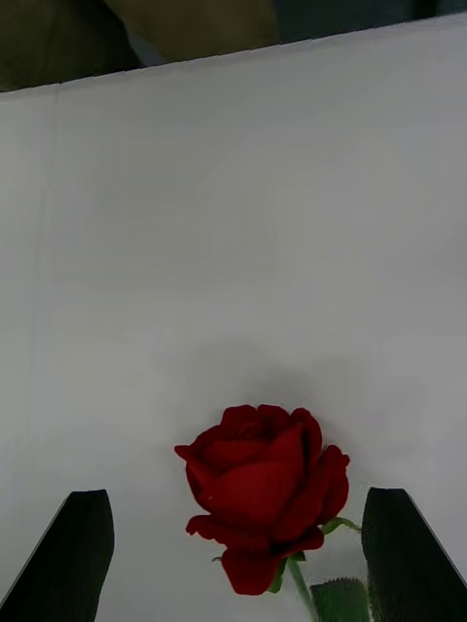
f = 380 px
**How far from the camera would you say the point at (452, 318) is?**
21.0 centimeters.

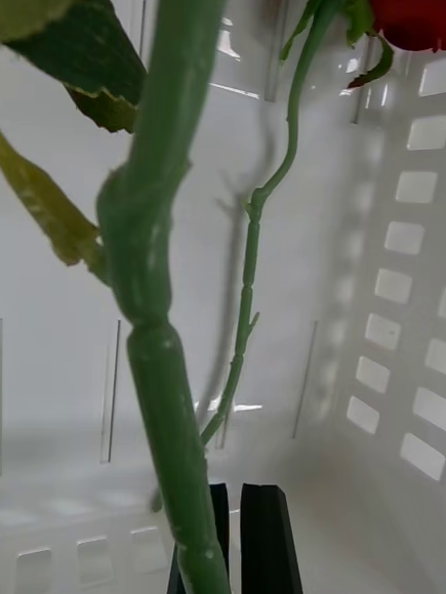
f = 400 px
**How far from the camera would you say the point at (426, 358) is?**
18.6 centimeters.

